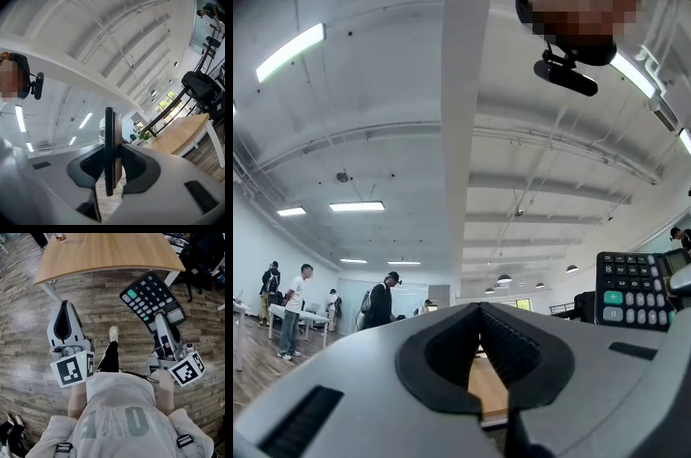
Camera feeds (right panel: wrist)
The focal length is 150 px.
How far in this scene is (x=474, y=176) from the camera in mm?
2977

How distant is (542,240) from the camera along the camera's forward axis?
5461 mm

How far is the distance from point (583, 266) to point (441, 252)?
21.166ft

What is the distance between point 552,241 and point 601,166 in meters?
3.709

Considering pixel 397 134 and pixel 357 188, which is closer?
pixel 397 134

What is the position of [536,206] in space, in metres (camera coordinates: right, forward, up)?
(2.121, 3.852, 0.672)

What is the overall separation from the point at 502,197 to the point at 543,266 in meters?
5.152

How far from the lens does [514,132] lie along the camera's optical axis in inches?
72.87

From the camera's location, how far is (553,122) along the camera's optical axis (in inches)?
68.88

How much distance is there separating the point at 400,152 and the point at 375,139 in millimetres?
544

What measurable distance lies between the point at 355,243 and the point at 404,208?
3.382 m

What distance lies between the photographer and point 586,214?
4.081 m

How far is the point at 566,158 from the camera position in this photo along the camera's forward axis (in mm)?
2364

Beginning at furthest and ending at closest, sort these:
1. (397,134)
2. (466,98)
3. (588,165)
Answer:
(588,165) > (397,134) > (466,98)

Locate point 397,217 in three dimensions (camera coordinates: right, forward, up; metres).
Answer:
(-1.936, 4.192, 0.332)

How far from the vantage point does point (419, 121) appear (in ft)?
5.860

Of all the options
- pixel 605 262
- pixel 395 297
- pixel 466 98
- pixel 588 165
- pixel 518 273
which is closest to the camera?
pixel 605 262

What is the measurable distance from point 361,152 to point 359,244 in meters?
4.346

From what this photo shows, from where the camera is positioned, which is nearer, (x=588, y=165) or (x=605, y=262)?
(x=605, y=262)

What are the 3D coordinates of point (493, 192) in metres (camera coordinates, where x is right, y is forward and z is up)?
(0.759, 3.457, 0.897)

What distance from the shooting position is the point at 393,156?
8.245 ft

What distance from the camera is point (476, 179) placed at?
117.38 inches

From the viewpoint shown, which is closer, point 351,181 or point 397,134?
point 397,134
